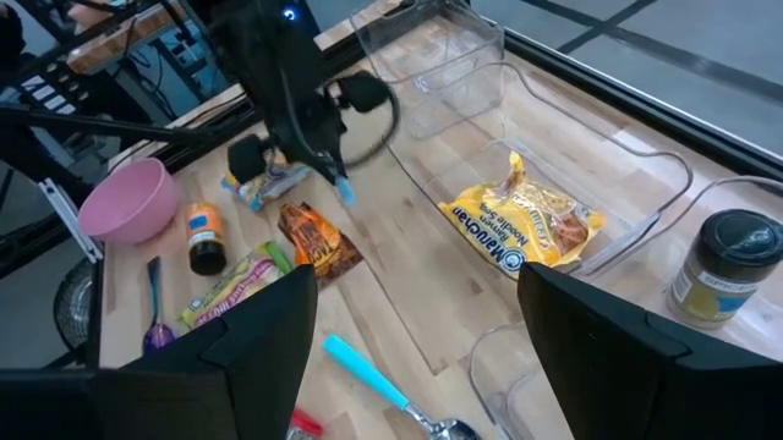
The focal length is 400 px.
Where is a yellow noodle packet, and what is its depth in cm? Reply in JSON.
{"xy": [523, 224], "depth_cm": 37.7}
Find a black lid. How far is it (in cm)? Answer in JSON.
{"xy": [208, 251], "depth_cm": 51.5}
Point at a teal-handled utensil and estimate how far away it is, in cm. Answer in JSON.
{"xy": [159, 330], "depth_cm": 48.8}
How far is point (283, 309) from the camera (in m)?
0.080
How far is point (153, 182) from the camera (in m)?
0.637
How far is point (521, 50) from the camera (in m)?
0.603
